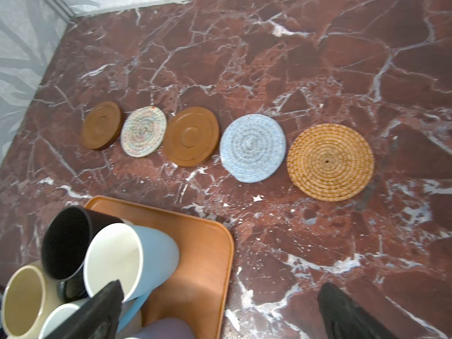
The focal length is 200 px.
If I drew a straight line from the tray at (190, 297) to the light blue cup at (132, 253), how long would it be in centimetres? Digits only.
Answer:
10.5
Please work out how wide the grey-blue coaster at (253, 140) is. In centimetres, please. Digits only.
Answer:
10.6
From the camera, how far is the brown rimmed coaster at (192, 130) in centimetres? Digits only.
Answer:
36.2
What depth does the camera see the grey-blue coaster at (253, 140) at in centimetres? Digits only.
Answer:
31.8
Please estimate how far the brown rimmed coaster at (192, 130) lies from the black cup at (77, 224). In centimetres, please. Digits only.
Answer:
22.8
